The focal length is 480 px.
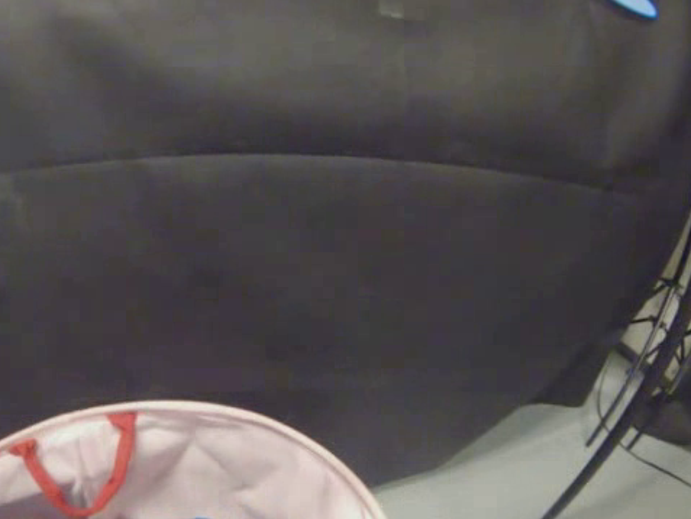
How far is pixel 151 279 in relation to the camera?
0.479 m

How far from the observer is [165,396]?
0.533 m

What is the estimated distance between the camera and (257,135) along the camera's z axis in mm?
461

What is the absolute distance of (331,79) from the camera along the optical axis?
46.3cm

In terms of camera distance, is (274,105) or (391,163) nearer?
(274,105)

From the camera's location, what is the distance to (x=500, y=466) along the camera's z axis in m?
0.979

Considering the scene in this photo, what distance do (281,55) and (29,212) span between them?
328 millimetres

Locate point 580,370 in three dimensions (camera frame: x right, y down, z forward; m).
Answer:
(0.551, 0.246, 0.935)

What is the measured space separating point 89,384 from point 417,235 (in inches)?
18.12

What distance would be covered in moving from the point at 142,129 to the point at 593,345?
0.925 meters

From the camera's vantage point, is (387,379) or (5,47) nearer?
(5,47)

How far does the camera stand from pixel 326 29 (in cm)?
44.6

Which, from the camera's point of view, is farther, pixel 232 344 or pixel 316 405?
pixel 316 405

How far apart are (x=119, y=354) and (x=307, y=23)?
48.6cm

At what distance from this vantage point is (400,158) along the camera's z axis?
20.12 inches

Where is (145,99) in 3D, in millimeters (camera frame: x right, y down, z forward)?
(-187, -194, 416)

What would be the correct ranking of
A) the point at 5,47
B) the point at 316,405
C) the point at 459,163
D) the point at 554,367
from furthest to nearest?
the point at 554,367 > the point at 316,405 > the point at 459,163 > the point at 5,47

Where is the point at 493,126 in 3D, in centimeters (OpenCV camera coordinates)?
(18.7, -18.7, 53.0)

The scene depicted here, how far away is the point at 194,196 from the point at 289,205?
0.100 m

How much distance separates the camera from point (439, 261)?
0.576m

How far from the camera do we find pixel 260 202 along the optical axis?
0.484 meters

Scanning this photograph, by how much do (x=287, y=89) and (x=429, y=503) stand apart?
0.931 m

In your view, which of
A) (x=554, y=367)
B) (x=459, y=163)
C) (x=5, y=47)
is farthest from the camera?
(x=554, y=367)
